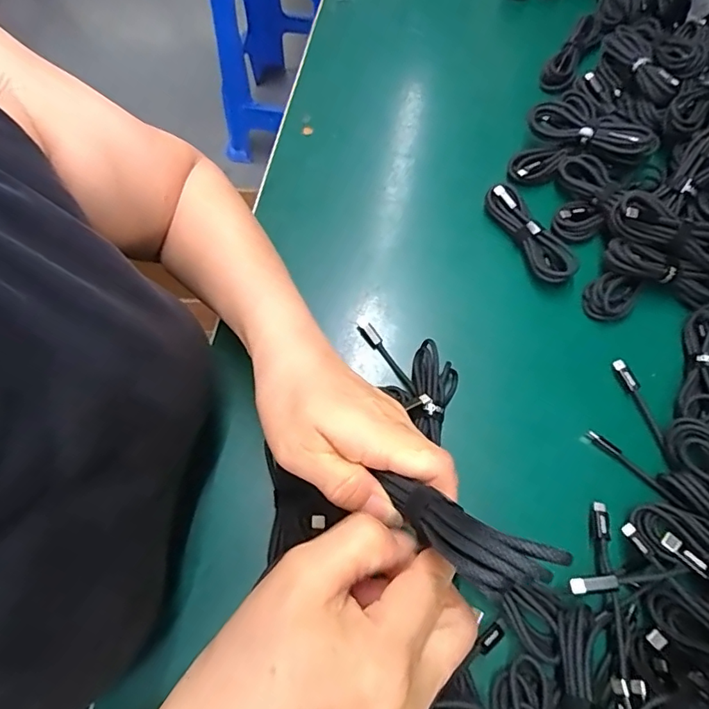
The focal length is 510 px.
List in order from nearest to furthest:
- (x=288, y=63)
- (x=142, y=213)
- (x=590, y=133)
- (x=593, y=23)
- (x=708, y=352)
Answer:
(x=142, y=213)
(x=708, y=352)
(x=590, y=133)
(x=593, y=23)
(x=288, y=63)

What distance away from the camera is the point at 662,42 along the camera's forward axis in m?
0.525

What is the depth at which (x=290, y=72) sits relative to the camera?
1.645m

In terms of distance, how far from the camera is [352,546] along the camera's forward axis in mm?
196

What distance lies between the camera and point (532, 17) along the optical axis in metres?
0.670

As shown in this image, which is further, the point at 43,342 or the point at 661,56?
the point at 661,56

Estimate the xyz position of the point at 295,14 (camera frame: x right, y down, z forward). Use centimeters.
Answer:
(-16.9, -98.1, 146.0)

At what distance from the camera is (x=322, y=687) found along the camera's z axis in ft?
0.543

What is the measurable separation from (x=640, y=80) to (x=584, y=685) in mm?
522

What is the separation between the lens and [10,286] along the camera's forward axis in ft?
0.684

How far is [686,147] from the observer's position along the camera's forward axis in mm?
469

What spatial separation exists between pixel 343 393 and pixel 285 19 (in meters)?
1.616

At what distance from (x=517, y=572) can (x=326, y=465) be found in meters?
0.096

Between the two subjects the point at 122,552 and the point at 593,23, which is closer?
the point at 122,552

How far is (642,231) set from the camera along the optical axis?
41.4cm

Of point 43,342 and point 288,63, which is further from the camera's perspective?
point 288,63

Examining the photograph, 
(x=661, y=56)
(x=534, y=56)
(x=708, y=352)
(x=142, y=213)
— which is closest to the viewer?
(x=142, y=213)

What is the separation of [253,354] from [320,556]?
4.75 inches

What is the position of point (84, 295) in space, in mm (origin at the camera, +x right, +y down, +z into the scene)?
(-126, -28, 236)

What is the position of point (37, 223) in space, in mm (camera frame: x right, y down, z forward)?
(-139, -57, 222)

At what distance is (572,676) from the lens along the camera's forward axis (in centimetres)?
29.3

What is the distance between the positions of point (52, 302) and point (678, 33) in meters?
0.645

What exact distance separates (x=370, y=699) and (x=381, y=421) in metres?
0.108
